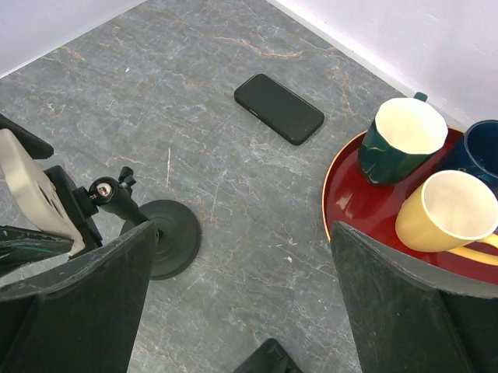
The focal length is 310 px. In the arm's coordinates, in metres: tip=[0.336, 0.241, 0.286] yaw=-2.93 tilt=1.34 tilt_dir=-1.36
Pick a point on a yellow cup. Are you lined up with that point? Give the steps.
Yellow cup: pixel (450, 213)
Going straight down, the gripper lands at: (248, 300)
Gap right in the picture ≈ 0.221 m
Gap up in the picture ≈ 0.073 m
Picture right, in the arm's axes = (cos(yaw), sin(yaw)) = (cos(-2.93), sin(-2.93)) = (-0.978, -0.210)
Picture up, in the arm's axes = (-sin(yaw), cos(yaw)) = (0.210, -0.978)
Move = gap right · picture right + gap up · picture up = 0.221 · (-0.978, -0.210) + 0.073 · (0.210, -0.978) = (-0.201, -0.118) m
New position = tip + move = (0.336, 0.241) + (-0.201, -0.118) = (0.135, 0.123) m
Distance to move = √((-0.201)² + (-0.118)²) = 0.233 m
Lined up (within 0.02 m)? 0.233 ≥ 0.02, so no
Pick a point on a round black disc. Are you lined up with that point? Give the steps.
Round black disc: pixel (179, 245)
Going straight down, the gripper lands at: (248, 300)
Gap right in the picture ≈ -0.092 m
Gap up in the picture ≈ 0.070 m
Picture right, in the arm's axes = (cos(yaw), sin(yaw)) = (cos(-2.93), sin(-2.93)) = (-0.978, -0.210)
Picture up, in the arm's axes = (-sin(yaw), cos(yaw)) = (0.210, -0.978)
Move = gap right · picture right + gap up · picture up = -0.092 · (-0.978, -0.210) + 0.070 · (0.210, -0.978) = (0.105, -0.049) m
New position = tip + move = (0.336, 0.241) + (0.105, -0.049) = (0.441, 0.192) m
Distance to move = √(0.105² + (-0.049)²) = 0.116 m
Lined up (within 0.02 m)? 0.116 ≥ 0.02, so no
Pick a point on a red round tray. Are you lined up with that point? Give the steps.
Red round tray: pixel (366, 206)
Going straight down, the gripper lands at: (248, 300)
Gap right in the picture ≈ 0.171 m
Gap up in the picture ≈ 0.124 m
Picture right, in the arm's axes = (cos(yaw), sin(yaw)) = (cos(-2.93), sin(-2.93)) = (-0.978, -0.210)
Picture up, in the arm's axes = (-sin(yaw), cos(yaw)) = (0.210, -0.978)
Move = gap right · picture right + gap up · picture up = 0.171 · (-0.978, -0.210) + 0.124 · (0.210, -0.978) = (-0.141, -0.157) m
New position = tip + move = (0.336, 0.241) + (-0.141, -0.157) = (0.195, 0.084) m
Distance to move = √((-0.141)² + (-0.157)²) = 0.211 m
Lined up (within 0.02 m)? 0.211 ≥ 0.02, so no
